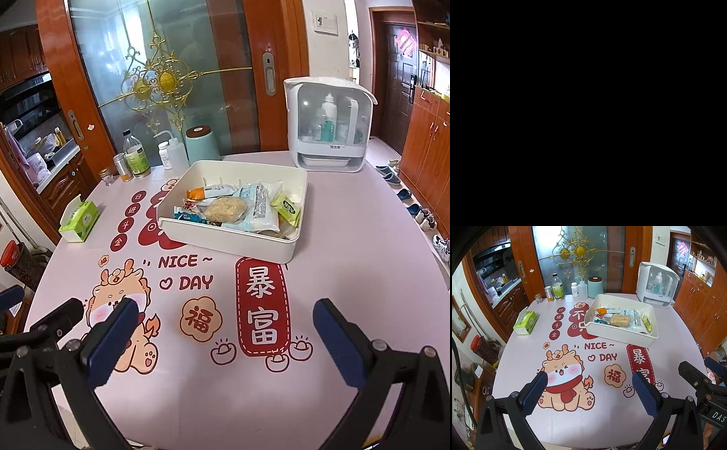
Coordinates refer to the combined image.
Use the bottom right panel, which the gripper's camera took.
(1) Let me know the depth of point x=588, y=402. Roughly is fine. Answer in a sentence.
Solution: From the lens, point x=588, y=402 is about 31 centimetres away.
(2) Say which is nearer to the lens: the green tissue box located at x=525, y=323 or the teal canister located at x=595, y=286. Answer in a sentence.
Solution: The green tissue box located at x=525, y=323 and the teal canister located at x=595, y=286 differ in depth, and the closer of them is the green tissue box.
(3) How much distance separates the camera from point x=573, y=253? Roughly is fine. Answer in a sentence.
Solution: Seen from the camera, point x=573, y=253 lies at a depth of 50 centimetres.
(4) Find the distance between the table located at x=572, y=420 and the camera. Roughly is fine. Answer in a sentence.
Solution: The table located at x=572, y=420 appears at a camera distance of 27 centimetres.
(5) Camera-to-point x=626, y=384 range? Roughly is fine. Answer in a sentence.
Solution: The estimated depth of point x=626, y=384 from the camera is 34 centimetres.
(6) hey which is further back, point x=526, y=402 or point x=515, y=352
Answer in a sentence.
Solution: Of point x=526, y=402 and point x=515, y=352, the more distant from the viewpoint is point x=515, y=352.
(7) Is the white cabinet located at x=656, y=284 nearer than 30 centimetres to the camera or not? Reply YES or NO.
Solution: NO
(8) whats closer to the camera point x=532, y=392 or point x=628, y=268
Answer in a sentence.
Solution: Measured from the camera, the closer of point x=532, y=392 and point x=628, y=268 is point x=532, y=392.
